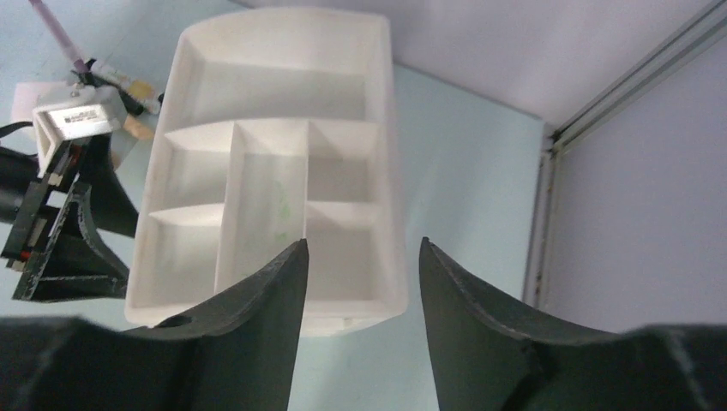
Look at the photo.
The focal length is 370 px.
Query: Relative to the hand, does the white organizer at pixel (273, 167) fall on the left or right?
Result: Left
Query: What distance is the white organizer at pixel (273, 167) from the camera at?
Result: 283 mm
